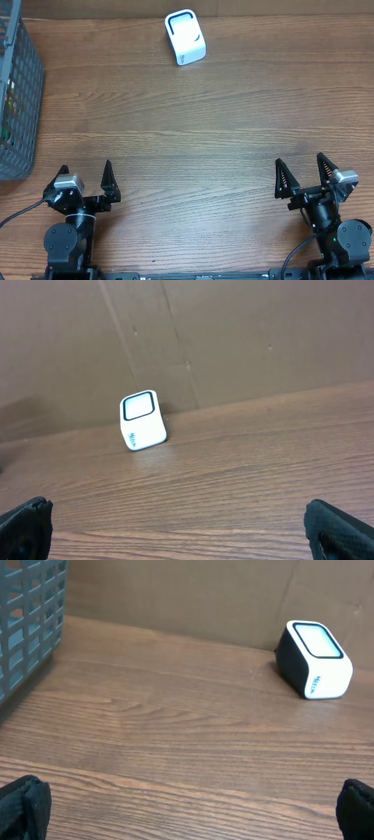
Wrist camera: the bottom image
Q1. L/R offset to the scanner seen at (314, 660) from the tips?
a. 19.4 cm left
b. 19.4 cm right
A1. b. 19.4 cm right

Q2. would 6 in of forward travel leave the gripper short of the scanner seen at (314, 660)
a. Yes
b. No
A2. a. Yes

